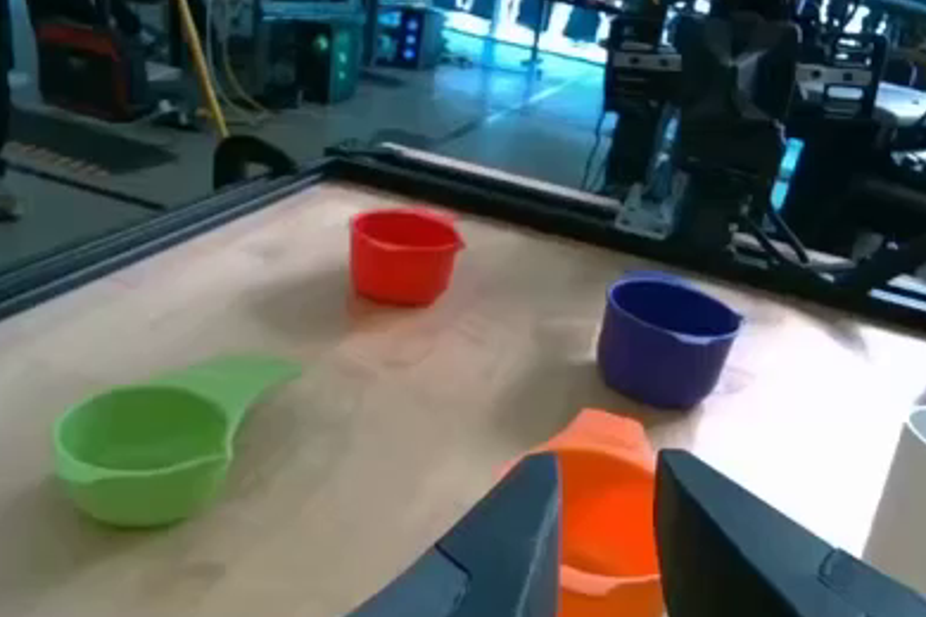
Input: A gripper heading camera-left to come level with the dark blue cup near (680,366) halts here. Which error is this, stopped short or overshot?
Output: Overshot
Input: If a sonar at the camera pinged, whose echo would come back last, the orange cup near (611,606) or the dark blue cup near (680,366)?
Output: The dark blue cup
